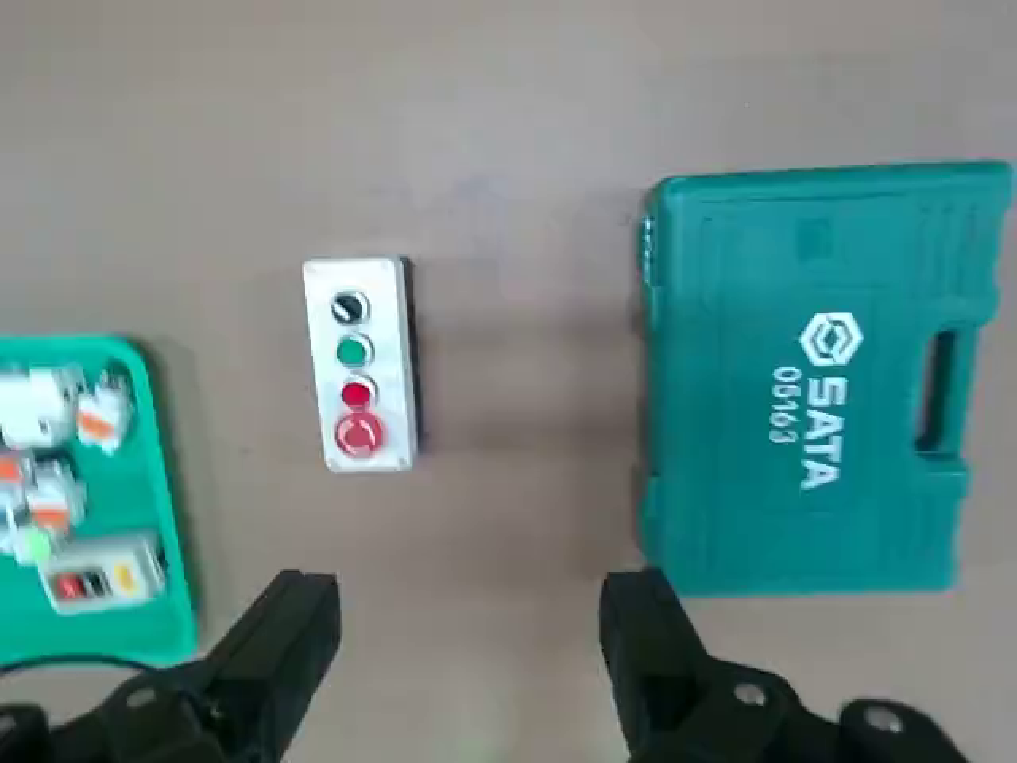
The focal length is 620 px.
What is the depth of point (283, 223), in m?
0.52
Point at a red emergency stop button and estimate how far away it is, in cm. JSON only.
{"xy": [358, 429], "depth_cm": 48.2}
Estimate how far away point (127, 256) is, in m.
0.54
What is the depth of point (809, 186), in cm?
43.2
